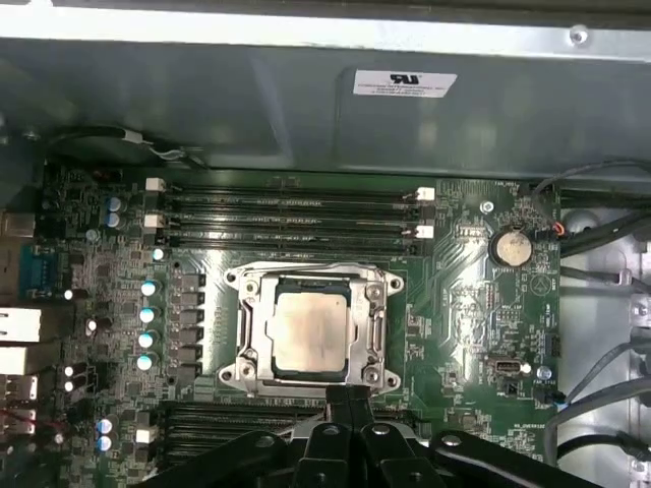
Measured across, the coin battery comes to 2.3 cm.
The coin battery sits 22.7 cm from the camera.
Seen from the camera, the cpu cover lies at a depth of 22.3 cm.
